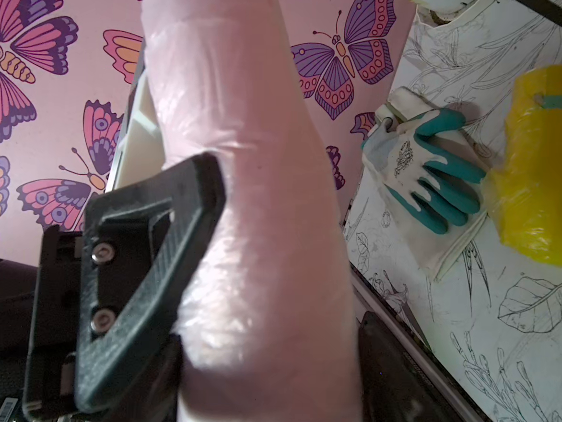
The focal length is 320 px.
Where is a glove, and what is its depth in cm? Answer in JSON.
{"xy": [421, 171], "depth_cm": 37.4}
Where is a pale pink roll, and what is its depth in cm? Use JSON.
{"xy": [265, 327], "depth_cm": 7.1}
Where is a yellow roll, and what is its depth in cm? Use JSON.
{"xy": [540, 195], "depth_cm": 23.1}
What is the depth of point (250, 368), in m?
0.07
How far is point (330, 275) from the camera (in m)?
0.08
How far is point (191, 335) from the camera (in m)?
0.08
